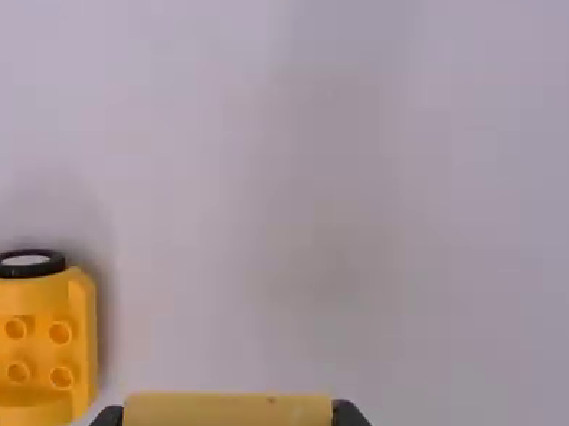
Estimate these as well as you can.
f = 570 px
1. The surface at (x=115, y=84) from the surface at (x=457, y=147), distance?
around 11.2 centimeters
2. Work out how far the surface at (x=514, y=51) is from the surface at (x=105, y=89).
around 12.9 centimeters
3. Given 40 centimeters, is the surface at (x=159, y=107) nearer the camera than that?
yes
4. How far is the surface at (x=471, y=78) from me, looking through this camera?
around 18.0 centimeters
5. What is the distance between the camera and the surface at (x=457, y=147)?
around 18.4 centimeters
6. Work out how far the surface at (x=105, y=89) is from the camera's viewpoint.
around 18.6 centimeters
7. From this vantage point, how far off is the surface at (x=514, y=51)?
around 17.8 centimeters
8. distance camera the surface at (x=90, y=212)
around 19.5 centimeters
